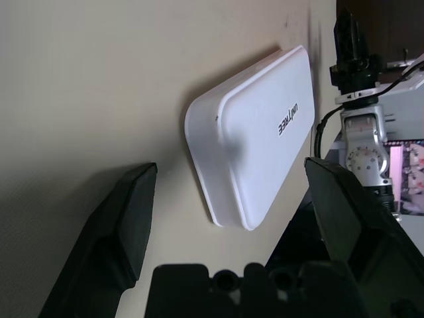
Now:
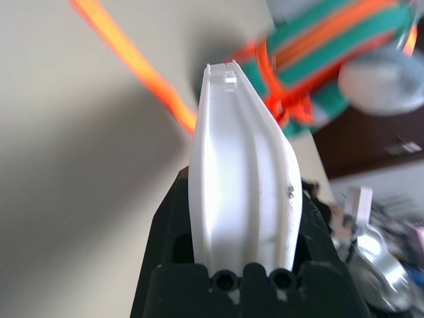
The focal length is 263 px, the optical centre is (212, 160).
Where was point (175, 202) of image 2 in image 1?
on the gripper
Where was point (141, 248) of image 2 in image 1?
[146, 53]
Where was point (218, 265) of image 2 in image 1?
moved
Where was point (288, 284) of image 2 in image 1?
on the gripper
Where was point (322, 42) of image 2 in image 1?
out of view
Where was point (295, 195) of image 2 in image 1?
moved
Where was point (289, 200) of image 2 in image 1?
moved
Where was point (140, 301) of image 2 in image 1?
on the gripper
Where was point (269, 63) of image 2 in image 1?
out of view
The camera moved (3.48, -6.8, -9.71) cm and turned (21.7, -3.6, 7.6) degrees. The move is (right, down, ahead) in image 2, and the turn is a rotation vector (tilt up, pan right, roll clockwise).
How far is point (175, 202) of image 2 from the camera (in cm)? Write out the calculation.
Match in image 1: it moves with the camera, so can't triangulate
Estimated depth ≈ 8.9 cm
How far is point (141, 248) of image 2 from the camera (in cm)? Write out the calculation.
Match in image 1: (146, 53)
Lens distortion: small
Without the rotation = (146, 53) rotated by (-21.7, 3.6, -7.6) degrees = (161, 166)
Parallax in y = 166 - 248 = -82 px
Pixels from centre = 166 - 160 = 6 px
Depth = (focal length · move down - pixels from centre · move ahead) / parallax = (263 · (-6.8) - 6 · (-9.71)) / (-82) = (-1788.4 - (-58.26)) / (-82) = -1730.14 / (-82) = 21.1 cm
